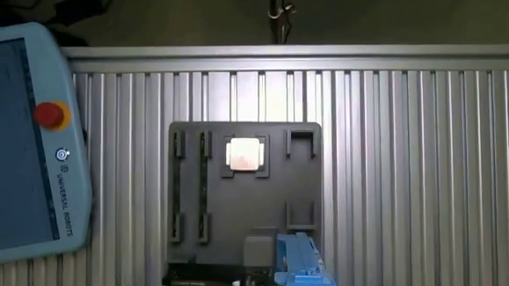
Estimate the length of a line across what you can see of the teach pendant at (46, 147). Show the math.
Actual size ≈ 28.7 cm
Edge pixels: (46, 28), (46, 254)
Size in the image = 254 - 28 = 226 px
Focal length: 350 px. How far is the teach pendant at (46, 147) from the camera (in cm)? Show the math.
Depth = focal length × actual size / size in the image = 350 × 28.7 / 226 = 44.4 cm
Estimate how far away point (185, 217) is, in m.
0.456
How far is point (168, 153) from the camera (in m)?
0.458
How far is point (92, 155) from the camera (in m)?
0.471
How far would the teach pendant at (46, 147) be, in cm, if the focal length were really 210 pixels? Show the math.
Depth = focal length × actual size / size in the image = 210 × 28.7 / 226 = 26.7 cm
